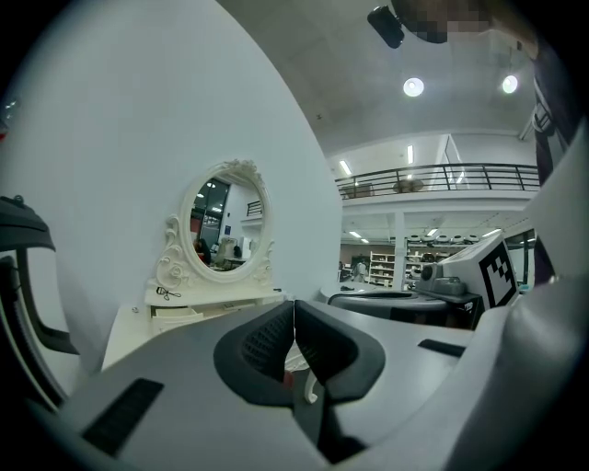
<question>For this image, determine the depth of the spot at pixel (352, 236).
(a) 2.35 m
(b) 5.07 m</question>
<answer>b</answer>
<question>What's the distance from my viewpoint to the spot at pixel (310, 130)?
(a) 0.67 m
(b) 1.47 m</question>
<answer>b</answer>
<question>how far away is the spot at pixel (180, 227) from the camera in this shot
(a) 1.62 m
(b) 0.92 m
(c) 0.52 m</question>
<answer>c</answer>
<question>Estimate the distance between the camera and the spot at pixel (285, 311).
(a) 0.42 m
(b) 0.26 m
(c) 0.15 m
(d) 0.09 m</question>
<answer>d</answer>
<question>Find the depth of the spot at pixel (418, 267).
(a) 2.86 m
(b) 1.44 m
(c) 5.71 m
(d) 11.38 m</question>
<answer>a</answer>
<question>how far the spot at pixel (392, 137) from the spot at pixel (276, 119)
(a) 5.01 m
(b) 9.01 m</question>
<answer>a</answer>
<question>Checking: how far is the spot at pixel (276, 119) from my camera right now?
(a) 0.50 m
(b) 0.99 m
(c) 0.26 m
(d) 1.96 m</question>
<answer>b</answer>
